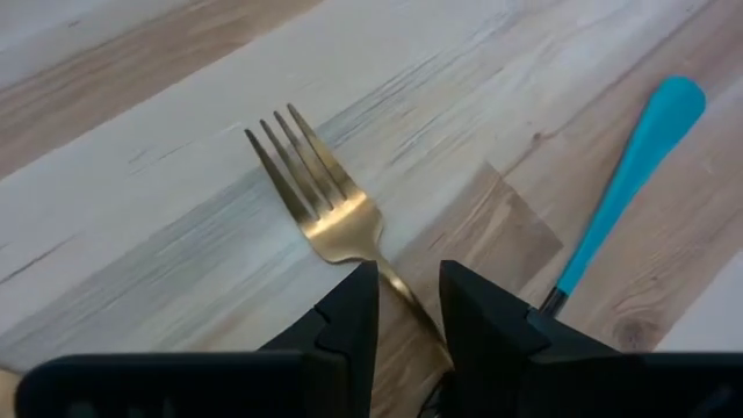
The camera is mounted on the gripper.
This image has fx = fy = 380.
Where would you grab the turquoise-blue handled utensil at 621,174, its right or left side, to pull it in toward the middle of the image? left
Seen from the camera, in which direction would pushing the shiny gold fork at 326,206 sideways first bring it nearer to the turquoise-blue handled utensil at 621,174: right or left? right
